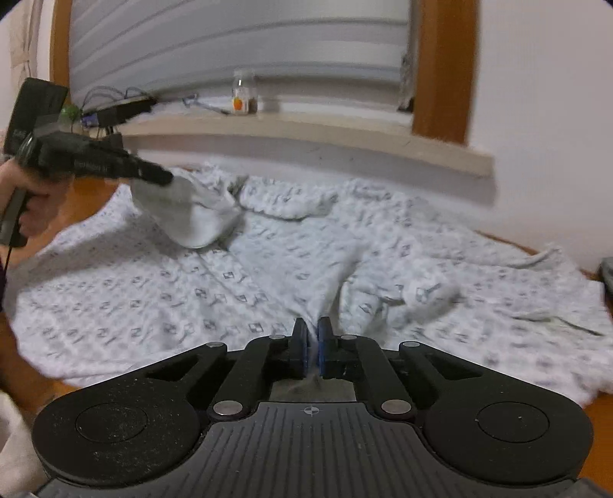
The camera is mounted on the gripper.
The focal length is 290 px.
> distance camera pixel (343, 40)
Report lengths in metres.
Pixel (343, 40) sits about 0.379 m away.
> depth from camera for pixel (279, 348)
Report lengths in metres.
The depth is 0.100 m.
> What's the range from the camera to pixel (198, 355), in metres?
Approximately 0.080 m.
